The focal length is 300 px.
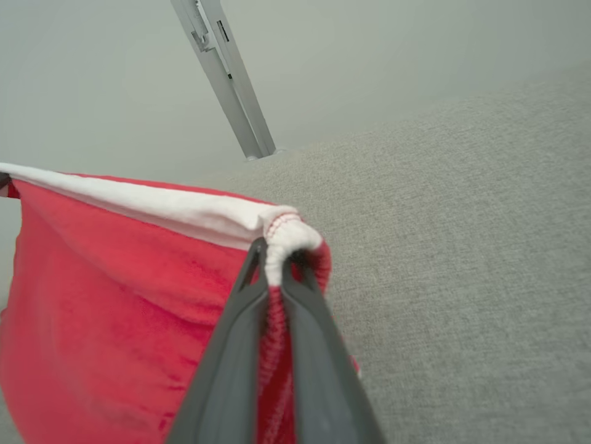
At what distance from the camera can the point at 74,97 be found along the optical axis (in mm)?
590

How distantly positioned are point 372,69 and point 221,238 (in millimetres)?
535

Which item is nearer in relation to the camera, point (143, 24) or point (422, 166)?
point (422, 166)

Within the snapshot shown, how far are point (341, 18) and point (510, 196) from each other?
1.472 ft

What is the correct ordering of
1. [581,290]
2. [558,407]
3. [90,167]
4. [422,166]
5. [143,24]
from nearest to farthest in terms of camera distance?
[558,407] < [581,290] < [422,166] < [143,24] < [90,167]

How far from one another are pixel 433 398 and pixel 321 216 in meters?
0.132

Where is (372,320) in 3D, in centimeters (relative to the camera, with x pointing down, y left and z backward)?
(5.0, -3.9, -15.8)

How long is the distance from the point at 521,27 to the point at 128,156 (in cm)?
79.1

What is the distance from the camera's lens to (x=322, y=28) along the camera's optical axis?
51.3 centimetres

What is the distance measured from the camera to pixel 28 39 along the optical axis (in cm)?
51.9

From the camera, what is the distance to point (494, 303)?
148 millimetres

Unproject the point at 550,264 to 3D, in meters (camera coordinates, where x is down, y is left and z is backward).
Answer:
(0.020, -0.120, -0.153)

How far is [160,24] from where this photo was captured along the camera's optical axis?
51.4 centimetres

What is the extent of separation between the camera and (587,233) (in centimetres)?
16.0

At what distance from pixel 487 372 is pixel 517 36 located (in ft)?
1.990

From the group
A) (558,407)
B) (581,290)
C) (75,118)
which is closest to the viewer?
(558,407)

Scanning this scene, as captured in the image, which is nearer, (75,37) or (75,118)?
(75,37)

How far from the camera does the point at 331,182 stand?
0.263 m

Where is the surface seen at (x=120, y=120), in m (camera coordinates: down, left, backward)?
(-0.221, 0.380, -0.622)

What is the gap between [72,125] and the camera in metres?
0.628

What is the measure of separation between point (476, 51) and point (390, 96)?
0.147m

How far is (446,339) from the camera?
0.465 feet

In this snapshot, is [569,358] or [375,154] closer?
[569,358]
